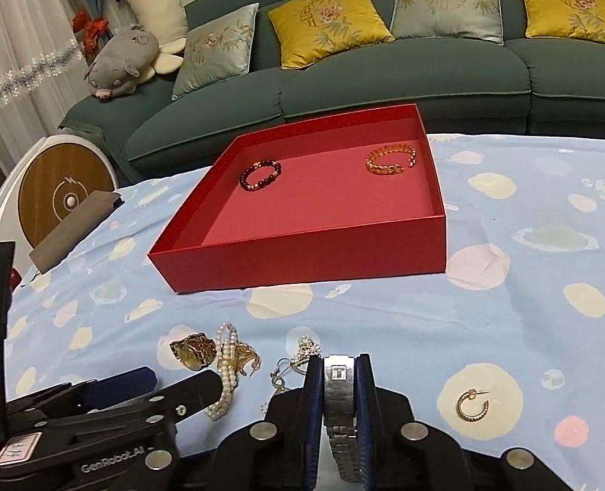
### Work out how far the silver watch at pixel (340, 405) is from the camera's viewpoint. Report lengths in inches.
Estimated at 3.9 inches.

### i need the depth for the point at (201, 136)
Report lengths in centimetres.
Its depth is about 107.1 centimetres.

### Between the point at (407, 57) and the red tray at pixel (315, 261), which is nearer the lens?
The red tray at pixel (315, 261) is nearer.

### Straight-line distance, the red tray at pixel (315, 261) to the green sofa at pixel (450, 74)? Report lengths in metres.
0.780 metres or so.

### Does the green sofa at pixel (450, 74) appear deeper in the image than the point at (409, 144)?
Yes

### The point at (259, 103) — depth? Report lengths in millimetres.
Roughly 985 millimetres from the viewpoint.

